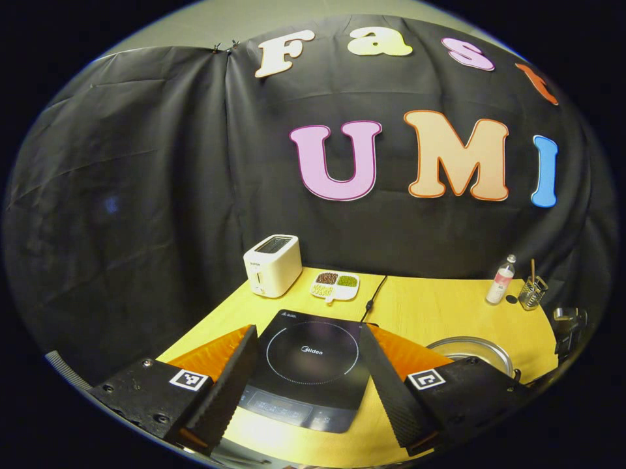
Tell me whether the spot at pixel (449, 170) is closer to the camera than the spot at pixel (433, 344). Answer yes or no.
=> no
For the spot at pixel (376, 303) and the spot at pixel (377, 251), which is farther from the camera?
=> the spot at pixel (377, 251)
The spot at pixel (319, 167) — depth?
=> 66 centimetres
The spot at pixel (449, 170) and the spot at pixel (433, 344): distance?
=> 54 centimetres
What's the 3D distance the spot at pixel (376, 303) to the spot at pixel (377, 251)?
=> 20 centimetres
